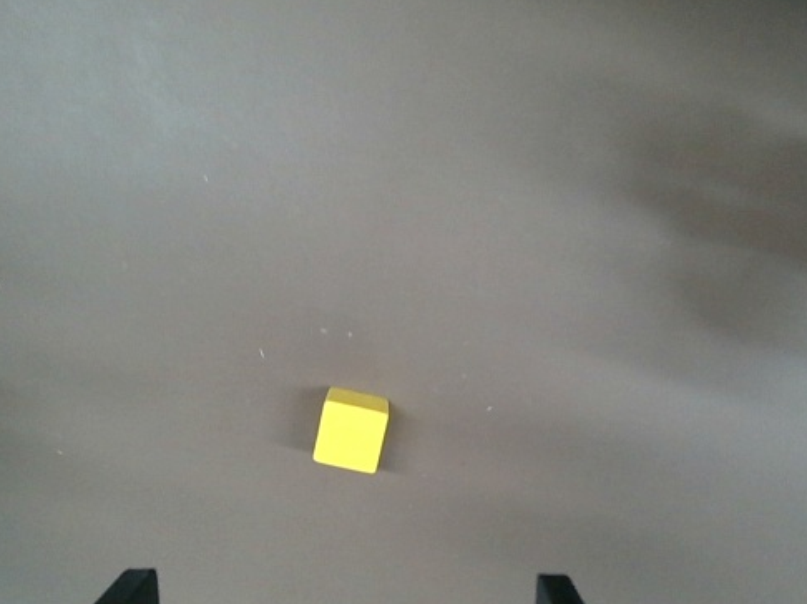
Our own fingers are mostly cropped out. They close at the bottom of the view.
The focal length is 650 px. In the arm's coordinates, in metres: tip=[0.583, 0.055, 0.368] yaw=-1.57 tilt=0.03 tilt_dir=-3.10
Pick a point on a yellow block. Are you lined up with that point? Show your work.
Yellow block: pixel (352, 427)
Where the gripper would land: (377, 363)
Gap right in the image ≈ -0.019 m
Gap up in the image ≈ -0.042 m
Image right, in the arm's axes = (cos(yaw), sin(yaw)) = (cos(-1.57), sin(-1.57)) = (0.001, -1.000)
Image up, in the arm's axes = (-sin(yaw), cos(yaw)) = (1.000, 0.001)
Move = gap right × image right + gap up × image up = -0.019 × (0.001, -1.000) + (-0.042) × (1.000, 0.001) = (-0.042, 0.019) m
Goal = tip + move = (0.583, 0.055) + (-0.042, 0.019) = (0.541, 0.074) m
Length of the move = √((-0.042)² + 0.019²) = 0.046 m
Lined up (within 0.02 m)? 0.046 ≥ 0.02, so no
